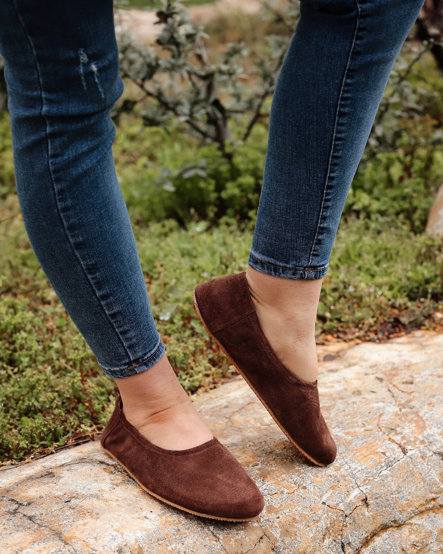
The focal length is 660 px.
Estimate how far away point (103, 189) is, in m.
0.628
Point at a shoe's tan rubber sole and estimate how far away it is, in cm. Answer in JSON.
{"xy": [253, 390], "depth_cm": 74.5}
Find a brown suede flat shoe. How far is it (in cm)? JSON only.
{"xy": [263, 365], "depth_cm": 72.4}
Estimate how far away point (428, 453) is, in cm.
81.3
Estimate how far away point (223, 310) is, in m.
0.730
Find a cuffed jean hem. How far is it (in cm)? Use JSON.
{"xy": [285, 270], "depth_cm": 67.8}
